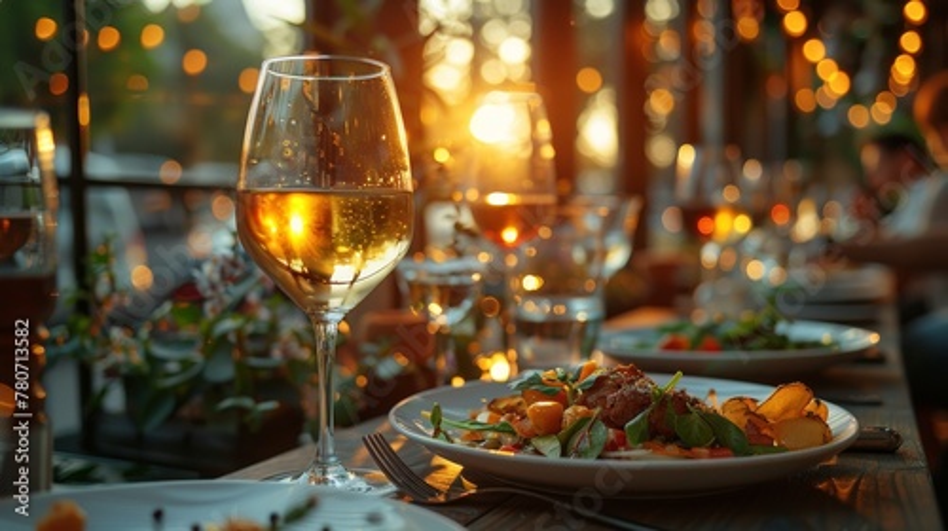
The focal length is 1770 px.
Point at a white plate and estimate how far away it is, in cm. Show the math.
Location: (617, 469)
Edge pixels: (389, 420), (840, 450)
Size in pixels = sqrt((840 - 389)^2 + (450 - 420)^2) = 452 px
Physical size: about 25.3 cm
Distance = focal length * physical size / size in pixels = 1770 * 25.3 / 452 = 99.1 cm
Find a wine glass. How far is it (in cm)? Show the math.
Location: (325, 203)
Edge pixels: (321, 55), (332, 484)
Size in pixels = sqrt((332 - 321)^2 + (484 - 55)^2) = 429 px
Physical size: about 25.7 cm
Distance = focal length * physical size / size in pixels = 1770 * 25.7 / 429 = 106.0 cm
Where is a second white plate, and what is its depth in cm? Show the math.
Location: (742, 359)
Edge pixels: (605, 355), (876, 346)
Size in pixels = sqrt((876 - 605)^2 + (355 - 346)^2) = 271 px
Physical size: about 22.9 cm
Distance = focal length * physical size / size in pixels = 1770 * 22.9 / 271 = 149.6 cm
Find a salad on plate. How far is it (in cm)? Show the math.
Location: (636, 418)
Edge pixels: (427, 414), (825, 421)
Size in pixels = sqrt((825 - 427)^2 + (421 - 414)^2) = 398 px
Physical size: about 23.8 cm
Distance = focal length * physical size / size in pixels = 1770 * 23.8 / 398 = 105.8 cm
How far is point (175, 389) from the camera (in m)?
1.45
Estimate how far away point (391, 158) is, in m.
1.07
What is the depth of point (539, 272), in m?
1.60
